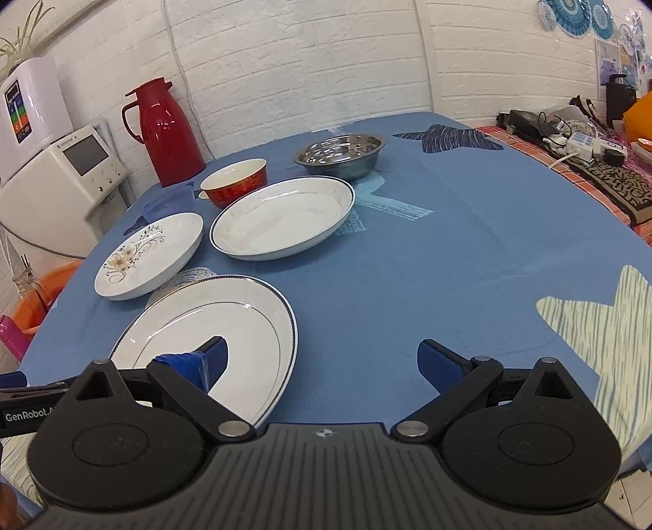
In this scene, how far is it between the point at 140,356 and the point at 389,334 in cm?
22.1

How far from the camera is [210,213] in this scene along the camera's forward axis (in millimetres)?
481

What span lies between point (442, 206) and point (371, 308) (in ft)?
0.58

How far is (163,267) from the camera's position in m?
0.37

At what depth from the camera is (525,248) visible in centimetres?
25.3

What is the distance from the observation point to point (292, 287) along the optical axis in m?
0.29

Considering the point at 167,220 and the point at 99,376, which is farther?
the point at 167,220

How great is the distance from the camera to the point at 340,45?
2.190ft

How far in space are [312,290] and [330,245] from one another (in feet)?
0.23

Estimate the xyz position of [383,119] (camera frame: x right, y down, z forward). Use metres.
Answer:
(0.158, -0.406, 0.764)

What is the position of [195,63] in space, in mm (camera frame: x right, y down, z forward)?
(-360, -557, 646)

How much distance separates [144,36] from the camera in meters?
0.56

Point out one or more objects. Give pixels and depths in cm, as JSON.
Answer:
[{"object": "blue tablecloth", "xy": [408, 253], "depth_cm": 29.0}]

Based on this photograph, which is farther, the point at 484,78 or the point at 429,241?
the point at 484,78

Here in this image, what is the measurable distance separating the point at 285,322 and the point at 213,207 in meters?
0.36

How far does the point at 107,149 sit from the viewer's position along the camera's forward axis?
70.1cm

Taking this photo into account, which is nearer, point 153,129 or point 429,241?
point 429,241

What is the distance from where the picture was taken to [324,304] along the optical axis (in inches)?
10.25
